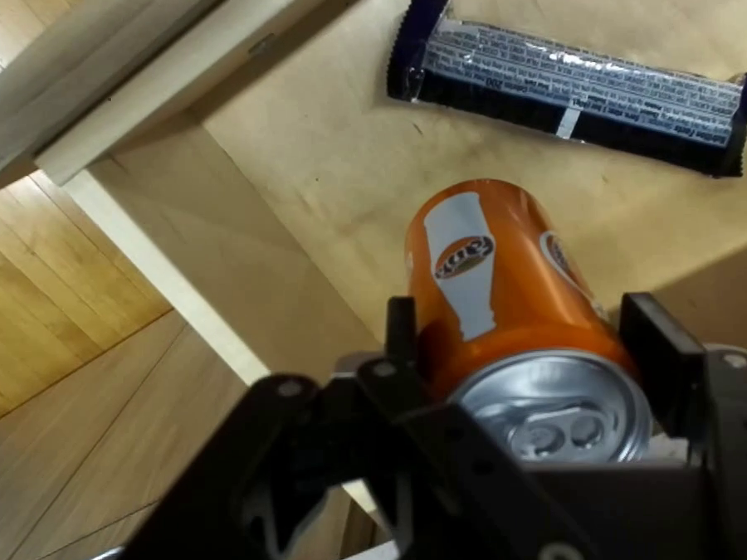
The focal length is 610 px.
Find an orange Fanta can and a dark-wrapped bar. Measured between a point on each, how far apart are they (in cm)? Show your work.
Orange Fanta can: pixel (508, 258), depth ≈ 16.5 cm
Dark-wrapped bar: pixel (575, 96), depth ≈ 25.0 cm
Difference in the image plane ≈ 8.0 cm
Depth difference = 25.0 - 16.5 = 8.5 cm
Distance = √(difference in the image plane² + depth difference²) = √(8.0² + 8.5²) = 11.7 cm
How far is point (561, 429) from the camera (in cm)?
14.3
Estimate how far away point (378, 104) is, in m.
0.278
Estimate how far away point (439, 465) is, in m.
0.089
